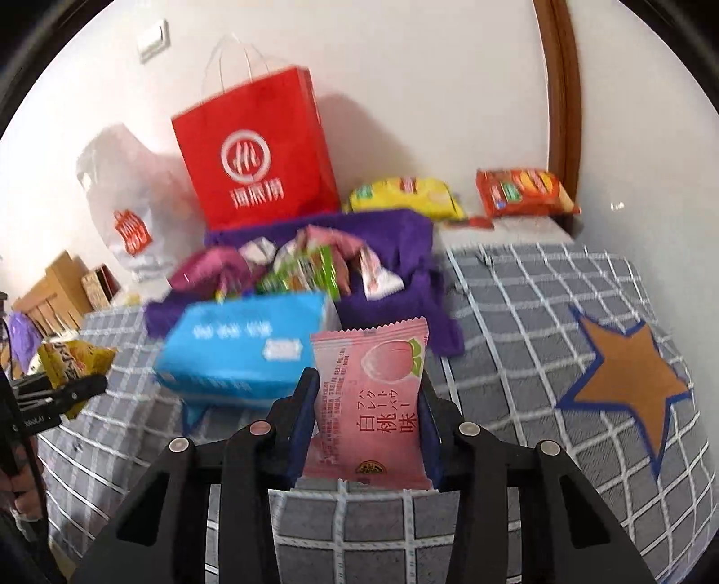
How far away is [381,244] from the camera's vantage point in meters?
0.362

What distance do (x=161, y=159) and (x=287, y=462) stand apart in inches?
22.50

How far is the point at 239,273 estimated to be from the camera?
29.7cm

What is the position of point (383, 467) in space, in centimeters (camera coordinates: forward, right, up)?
(9.1, 0.7, -6.1)

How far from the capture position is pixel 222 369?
17.5cm

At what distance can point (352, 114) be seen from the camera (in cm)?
41.1

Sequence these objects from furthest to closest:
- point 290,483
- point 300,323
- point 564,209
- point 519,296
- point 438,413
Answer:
point 564,209 > point 519,296 > point 300,323 > point 438,413 > point 290,483

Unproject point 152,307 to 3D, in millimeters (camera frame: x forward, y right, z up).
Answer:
(280, -275, -3)

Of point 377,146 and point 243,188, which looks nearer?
point 243,188

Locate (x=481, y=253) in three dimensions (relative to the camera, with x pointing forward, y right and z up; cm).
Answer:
(31.5, 14.3, 6.4)

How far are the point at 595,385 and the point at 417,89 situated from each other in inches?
20.07

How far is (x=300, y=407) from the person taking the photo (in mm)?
90

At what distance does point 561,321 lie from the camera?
0.224 metres

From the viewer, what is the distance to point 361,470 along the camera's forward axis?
93 millimetres

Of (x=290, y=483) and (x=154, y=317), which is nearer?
(x=290, y=483)

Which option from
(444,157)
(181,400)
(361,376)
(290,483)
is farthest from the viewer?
(444,157)

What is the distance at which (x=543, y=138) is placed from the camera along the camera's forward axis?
40.7 centimetres

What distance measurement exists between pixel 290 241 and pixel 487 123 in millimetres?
429

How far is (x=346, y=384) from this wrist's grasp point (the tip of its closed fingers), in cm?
2.2

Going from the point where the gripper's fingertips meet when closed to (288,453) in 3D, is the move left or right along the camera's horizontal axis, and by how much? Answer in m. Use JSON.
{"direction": "left", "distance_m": 0.023}

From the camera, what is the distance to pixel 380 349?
11.6 cm

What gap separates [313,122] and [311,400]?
389 millimetres

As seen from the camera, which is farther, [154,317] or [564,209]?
[564,209]

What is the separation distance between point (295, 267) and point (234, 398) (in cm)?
13.4

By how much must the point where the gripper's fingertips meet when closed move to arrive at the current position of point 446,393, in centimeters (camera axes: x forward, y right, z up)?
(6.9, 6.1, -3.1)

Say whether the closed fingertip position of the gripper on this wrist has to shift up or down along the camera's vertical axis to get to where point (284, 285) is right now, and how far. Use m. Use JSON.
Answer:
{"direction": "up", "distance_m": 0.055}

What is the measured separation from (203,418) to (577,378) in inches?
12.92
